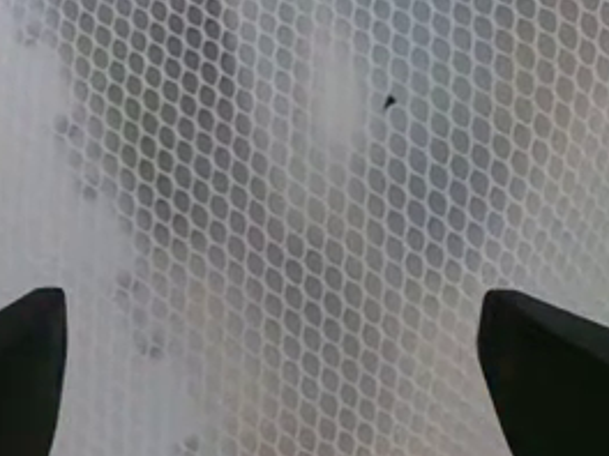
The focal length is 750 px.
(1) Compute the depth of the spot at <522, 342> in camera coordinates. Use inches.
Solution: 3.5 in
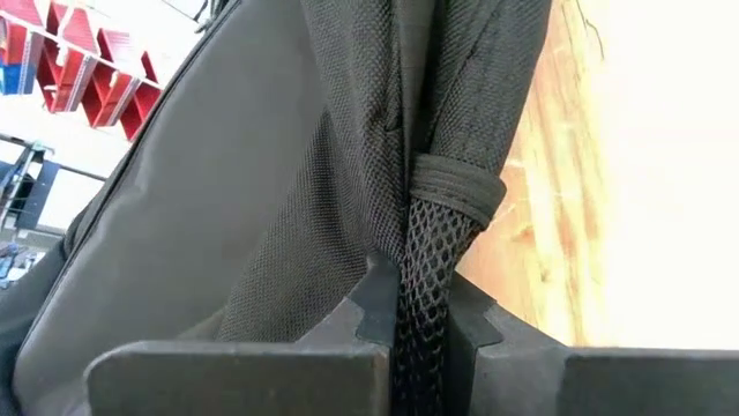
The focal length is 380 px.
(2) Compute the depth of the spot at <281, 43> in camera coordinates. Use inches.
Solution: 7.6 in
